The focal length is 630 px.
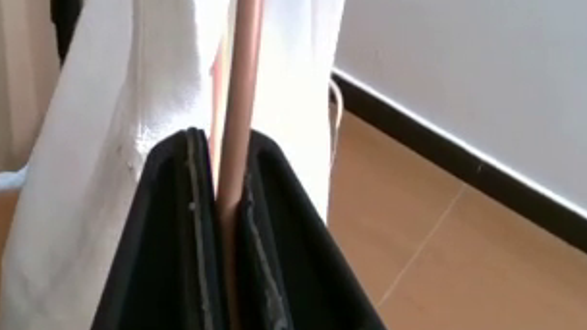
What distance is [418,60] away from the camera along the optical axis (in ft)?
5.093

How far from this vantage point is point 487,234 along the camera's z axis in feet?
5.247

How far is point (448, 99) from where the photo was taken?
1.565 metres

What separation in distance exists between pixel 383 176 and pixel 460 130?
210 mm

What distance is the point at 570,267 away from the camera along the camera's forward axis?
1.578m

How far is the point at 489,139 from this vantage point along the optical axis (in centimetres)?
157.0

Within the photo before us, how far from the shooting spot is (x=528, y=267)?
5.097 feet

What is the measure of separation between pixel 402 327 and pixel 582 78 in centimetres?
60.9

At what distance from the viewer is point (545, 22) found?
1.356m

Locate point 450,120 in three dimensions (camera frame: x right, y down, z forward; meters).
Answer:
(0.358, -0.105, 1.596)

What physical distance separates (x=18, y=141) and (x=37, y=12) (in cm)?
29.6

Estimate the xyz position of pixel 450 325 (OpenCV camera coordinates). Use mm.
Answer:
(318, 336, 1400)

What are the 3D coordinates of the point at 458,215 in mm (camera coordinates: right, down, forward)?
(383, 122, 1625)

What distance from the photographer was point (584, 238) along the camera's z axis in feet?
5.191

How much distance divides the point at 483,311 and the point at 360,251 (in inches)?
11.07

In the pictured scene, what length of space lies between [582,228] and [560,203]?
0.241ft

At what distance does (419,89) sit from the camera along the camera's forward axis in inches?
62.69
